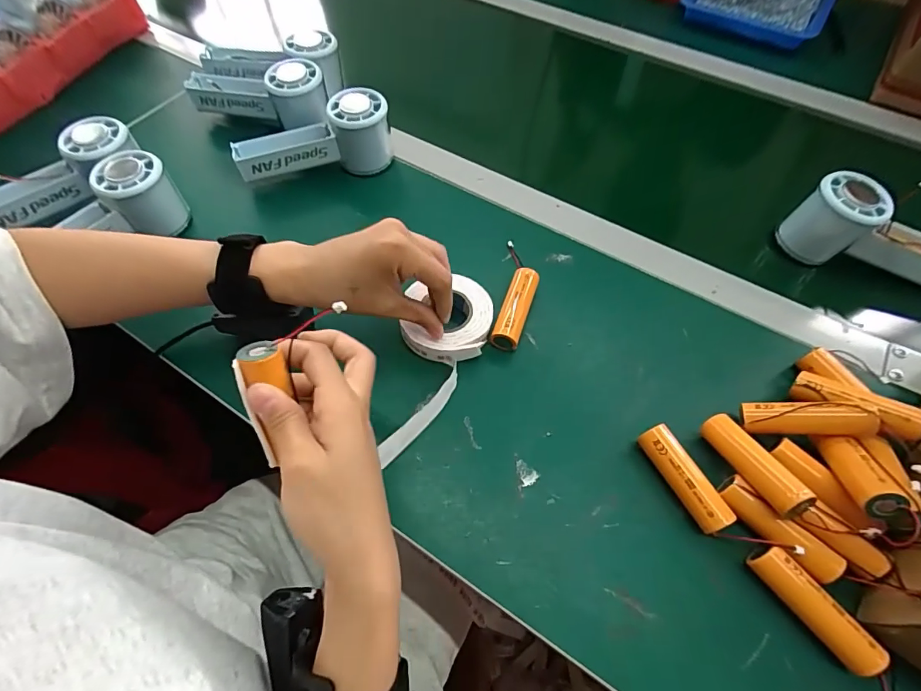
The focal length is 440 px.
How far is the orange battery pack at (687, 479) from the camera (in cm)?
29.6
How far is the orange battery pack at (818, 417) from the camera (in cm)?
29.9
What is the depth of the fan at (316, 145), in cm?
43.7
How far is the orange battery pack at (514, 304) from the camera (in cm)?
36.3
